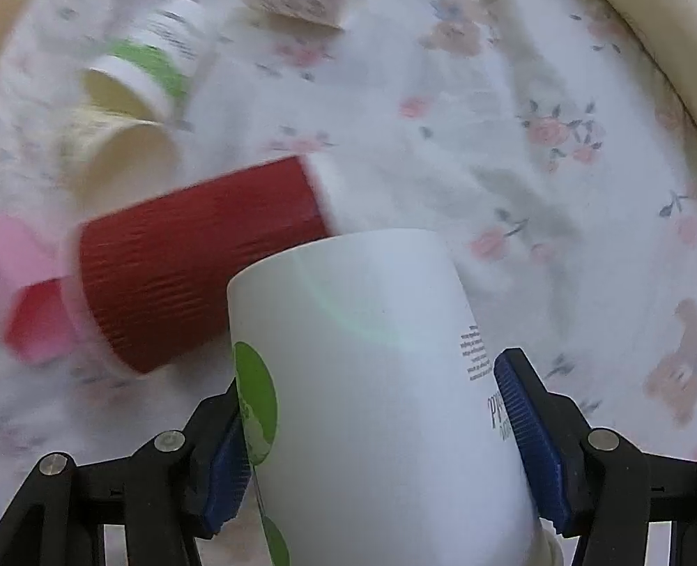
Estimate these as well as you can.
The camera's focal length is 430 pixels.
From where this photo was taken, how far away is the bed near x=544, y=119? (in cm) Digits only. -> 24.6
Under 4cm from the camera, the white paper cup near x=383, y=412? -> no
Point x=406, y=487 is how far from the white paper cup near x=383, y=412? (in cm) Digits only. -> 1.4
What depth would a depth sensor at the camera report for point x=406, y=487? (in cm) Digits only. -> 6.7
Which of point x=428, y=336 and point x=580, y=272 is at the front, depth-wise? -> point x=428, y=336
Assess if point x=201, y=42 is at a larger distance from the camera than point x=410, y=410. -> yes
